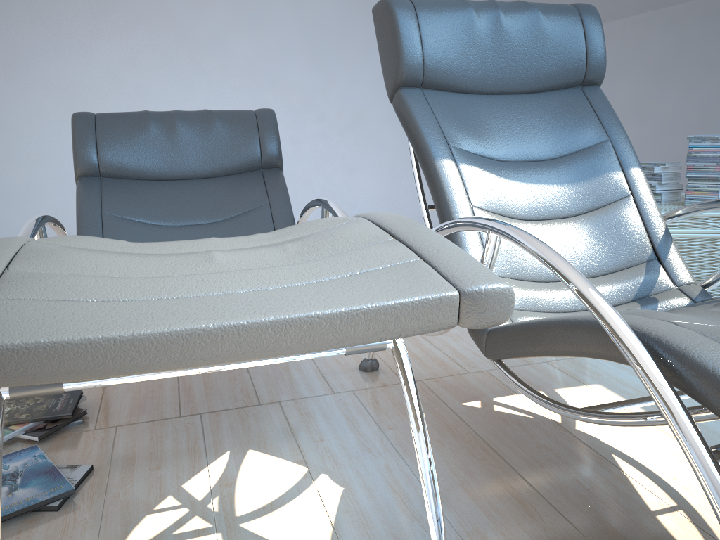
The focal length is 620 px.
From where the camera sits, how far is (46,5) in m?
3.60

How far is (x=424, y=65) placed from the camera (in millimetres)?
1835

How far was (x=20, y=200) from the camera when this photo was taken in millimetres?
3765

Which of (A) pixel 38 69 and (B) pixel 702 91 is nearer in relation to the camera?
(B) pixel 702 91

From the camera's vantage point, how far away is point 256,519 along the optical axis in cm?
142

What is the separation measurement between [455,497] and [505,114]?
112cm

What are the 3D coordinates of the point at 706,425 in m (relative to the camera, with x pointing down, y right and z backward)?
(0.45, 1.00, -1.80)

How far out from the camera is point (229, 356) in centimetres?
62

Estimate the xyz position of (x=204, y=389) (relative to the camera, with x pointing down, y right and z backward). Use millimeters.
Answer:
(413, -539, -2160)

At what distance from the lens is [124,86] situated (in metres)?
3.81

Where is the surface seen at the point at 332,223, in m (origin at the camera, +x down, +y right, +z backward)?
(-0.08, -0.05, -1.09)

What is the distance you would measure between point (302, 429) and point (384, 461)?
0.31m

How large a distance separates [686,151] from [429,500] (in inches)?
124

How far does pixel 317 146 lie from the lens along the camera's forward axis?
166 inches

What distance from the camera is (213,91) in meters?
3.96

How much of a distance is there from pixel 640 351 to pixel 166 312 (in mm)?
671

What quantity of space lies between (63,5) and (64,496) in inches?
124

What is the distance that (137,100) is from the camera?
3843 millimetres

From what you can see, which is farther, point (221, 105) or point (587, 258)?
point (221, 105)

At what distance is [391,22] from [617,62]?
279 cm

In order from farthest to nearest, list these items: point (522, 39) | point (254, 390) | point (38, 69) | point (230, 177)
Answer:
point (38, 69) → point (230, 177) → point (254, 390) → point (522, 39)

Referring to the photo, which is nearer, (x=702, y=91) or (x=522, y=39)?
(x=522, y=39)

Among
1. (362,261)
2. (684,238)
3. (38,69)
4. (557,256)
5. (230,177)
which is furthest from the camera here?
(38,69)
